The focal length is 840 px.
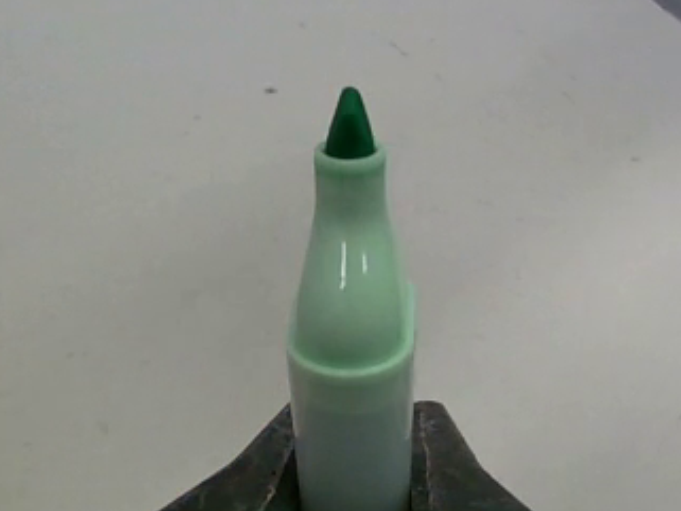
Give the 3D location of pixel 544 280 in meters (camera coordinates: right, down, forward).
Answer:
(0.126, 0.016, 0.510)

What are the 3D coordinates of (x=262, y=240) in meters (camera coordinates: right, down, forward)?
(-0.043, -0.008, 0.476)

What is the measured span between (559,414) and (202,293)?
20.6cm

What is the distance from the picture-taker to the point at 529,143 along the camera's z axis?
0.582 metres

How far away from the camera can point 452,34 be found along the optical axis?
0.634m

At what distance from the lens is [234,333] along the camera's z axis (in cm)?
43.6

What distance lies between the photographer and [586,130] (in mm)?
608

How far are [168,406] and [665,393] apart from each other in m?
0.288

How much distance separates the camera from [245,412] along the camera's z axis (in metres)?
0.411

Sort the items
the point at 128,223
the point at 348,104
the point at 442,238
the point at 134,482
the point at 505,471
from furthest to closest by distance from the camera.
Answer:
1. the point at 442,238
2. the point at 128,223
3. the point at 505,471
4. the point at 134,482
5. the point at 348,104

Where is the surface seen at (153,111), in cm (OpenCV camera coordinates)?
(-11.0, -8.5, 51.4)

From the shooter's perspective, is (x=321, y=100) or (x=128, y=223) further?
(x=321, y=100)

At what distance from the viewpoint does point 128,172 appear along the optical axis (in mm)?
482

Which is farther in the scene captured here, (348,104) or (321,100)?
(321,100)

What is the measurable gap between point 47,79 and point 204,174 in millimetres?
109

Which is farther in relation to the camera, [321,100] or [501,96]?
[501,96]

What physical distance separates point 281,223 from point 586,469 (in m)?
0.220

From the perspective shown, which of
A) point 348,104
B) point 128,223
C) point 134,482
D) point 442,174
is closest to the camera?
point 348,104

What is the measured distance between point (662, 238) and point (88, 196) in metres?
0.370

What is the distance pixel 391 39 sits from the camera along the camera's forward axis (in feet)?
2.005

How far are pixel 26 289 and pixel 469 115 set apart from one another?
1.031ft

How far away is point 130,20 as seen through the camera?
0.555 metres

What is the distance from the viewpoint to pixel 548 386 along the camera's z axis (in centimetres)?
46.4
